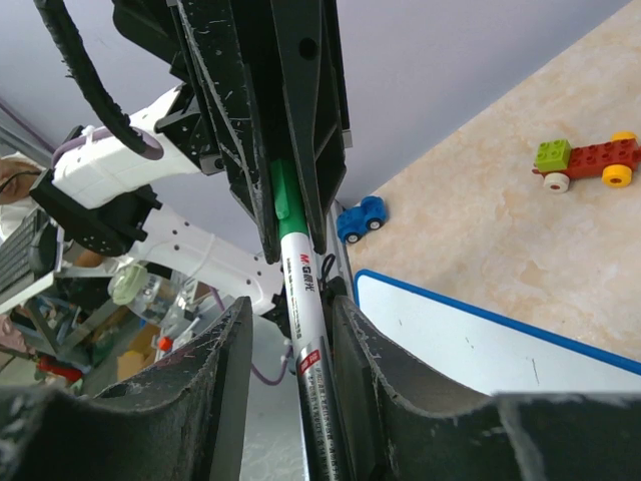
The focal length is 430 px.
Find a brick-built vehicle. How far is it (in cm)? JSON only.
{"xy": [587, 160], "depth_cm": 50.0}
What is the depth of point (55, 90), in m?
0.70
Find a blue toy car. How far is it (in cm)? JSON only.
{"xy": [362, 217], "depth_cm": 74.9}
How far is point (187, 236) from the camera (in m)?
0.54
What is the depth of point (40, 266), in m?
0.77
